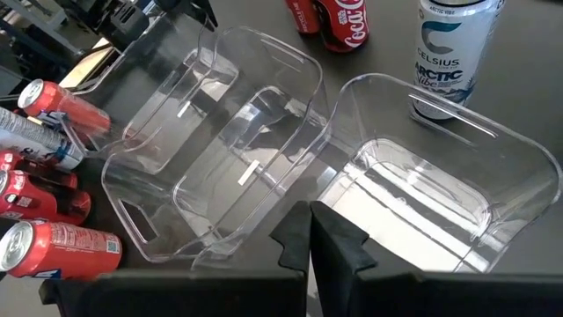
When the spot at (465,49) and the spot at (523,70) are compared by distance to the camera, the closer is the spot at (465,49).
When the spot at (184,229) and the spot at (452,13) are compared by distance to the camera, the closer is the spot at (452,13).
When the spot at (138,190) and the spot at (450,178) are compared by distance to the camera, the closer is the spot at (450,178).
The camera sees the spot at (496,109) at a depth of 295 millimeters.
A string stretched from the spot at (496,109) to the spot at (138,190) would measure 437 millimeters.
